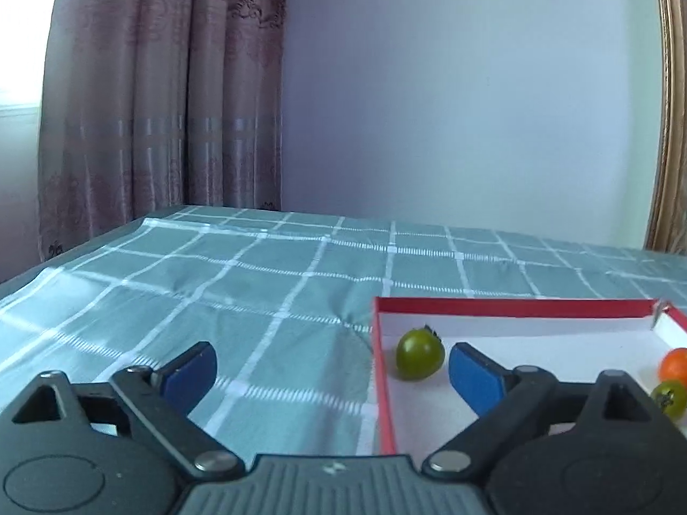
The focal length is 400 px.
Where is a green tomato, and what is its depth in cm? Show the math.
Location: (420, 354)
Edge pixels: (417, 328), (422, 379)
Size in the image = √((422 − 417)² + (379 − 328)²) = 51 px
True size ≈ 3.6 cm
Depth = focal length × true size / size in the image = 400 × 3.6 / 51 = 28.2 cm
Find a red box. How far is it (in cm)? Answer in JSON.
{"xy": [575, 340], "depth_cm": 31.2}
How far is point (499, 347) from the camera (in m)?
0.308
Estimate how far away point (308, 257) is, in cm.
49.9
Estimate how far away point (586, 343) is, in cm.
30.7
